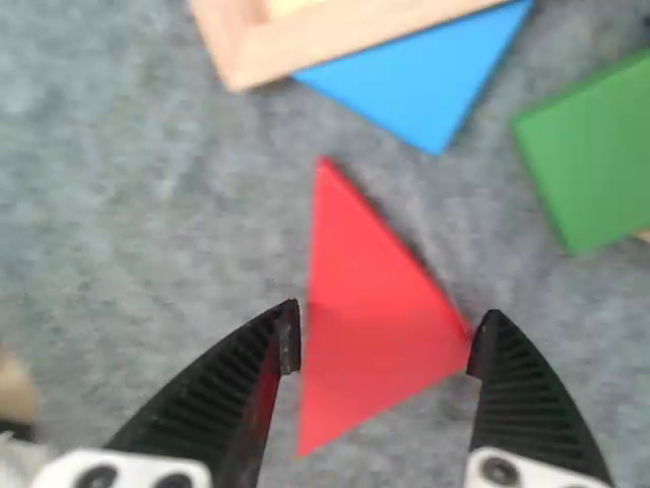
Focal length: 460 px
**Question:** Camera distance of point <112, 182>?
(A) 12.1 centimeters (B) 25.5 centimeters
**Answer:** A

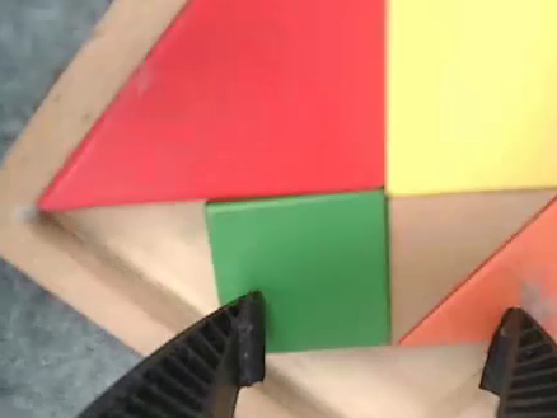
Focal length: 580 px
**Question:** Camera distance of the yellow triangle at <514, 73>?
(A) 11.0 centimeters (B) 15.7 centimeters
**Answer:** A

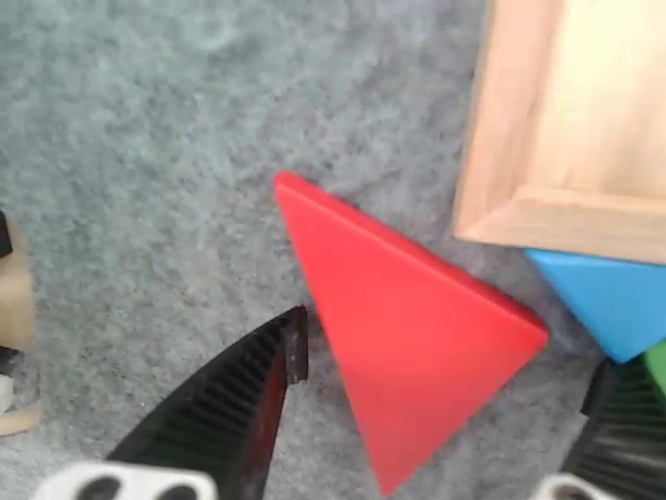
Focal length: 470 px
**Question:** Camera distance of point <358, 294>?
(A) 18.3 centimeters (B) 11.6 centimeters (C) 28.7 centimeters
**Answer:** B

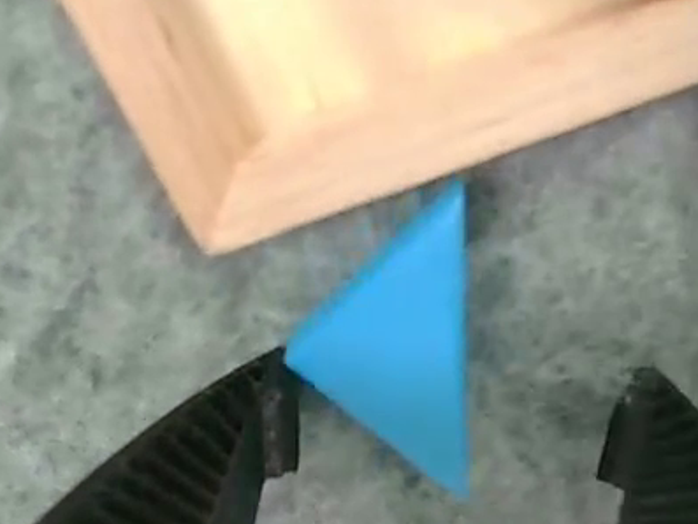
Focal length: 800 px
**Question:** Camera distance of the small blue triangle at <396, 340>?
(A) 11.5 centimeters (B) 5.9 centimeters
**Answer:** A

